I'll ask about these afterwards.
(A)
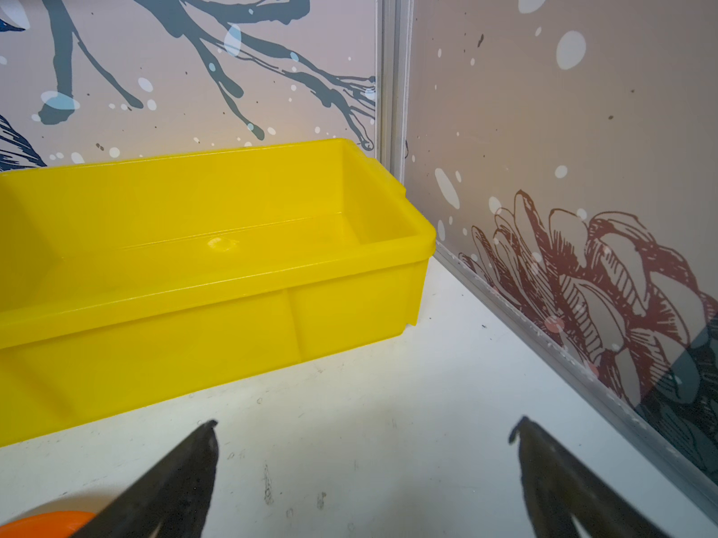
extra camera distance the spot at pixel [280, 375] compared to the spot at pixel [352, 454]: 1.8 in
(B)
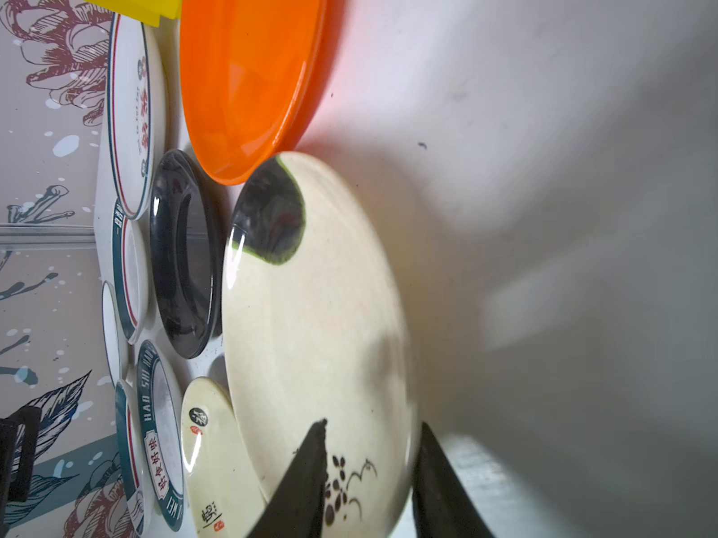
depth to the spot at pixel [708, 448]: 2.3 in
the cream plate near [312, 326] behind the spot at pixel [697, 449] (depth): 3.0 in
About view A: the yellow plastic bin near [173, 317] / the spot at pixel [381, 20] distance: 17.2 in
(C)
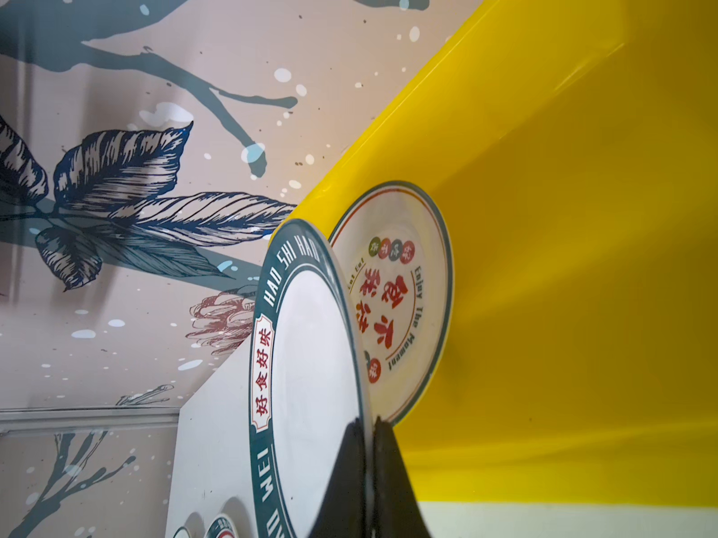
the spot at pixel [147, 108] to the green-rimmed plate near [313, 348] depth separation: 4.6 in
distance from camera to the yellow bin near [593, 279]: 7.4 in
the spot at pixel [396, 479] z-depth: 2.7 in
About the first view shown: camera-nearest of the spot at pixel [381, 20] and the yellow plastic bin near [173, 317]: the yellow plastic bin near [173, 317]
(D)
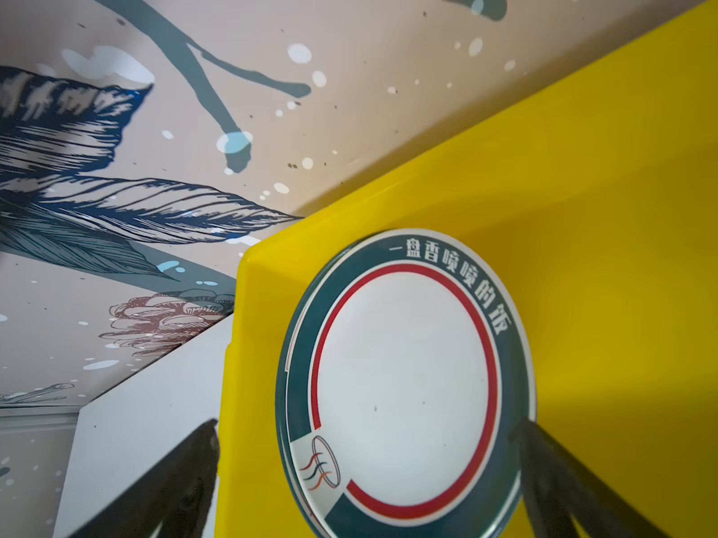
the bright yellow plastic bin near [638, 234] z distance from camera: 7.4 in
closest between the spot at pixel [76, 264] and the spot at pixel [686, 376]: the spot at pixel [686, 376]
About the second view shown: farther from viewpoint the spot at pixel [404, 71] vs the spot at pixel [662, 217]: the spot at pixel [404, 71]
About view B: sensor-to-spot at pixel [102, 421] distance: 26.9 in
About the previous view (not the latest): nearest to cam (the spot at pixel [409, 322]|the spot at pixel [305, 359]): the spot at pixel [305, 359]
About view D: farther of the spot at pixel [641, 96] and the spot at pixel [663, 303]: the spot at pixel [663, 303]
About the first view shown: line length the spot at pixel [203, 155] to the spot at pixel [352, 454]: 12.7 in
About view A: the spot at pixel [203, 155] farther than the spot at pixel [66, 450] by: 5.5 in
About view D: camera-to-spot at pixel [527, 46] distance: 8.6 in
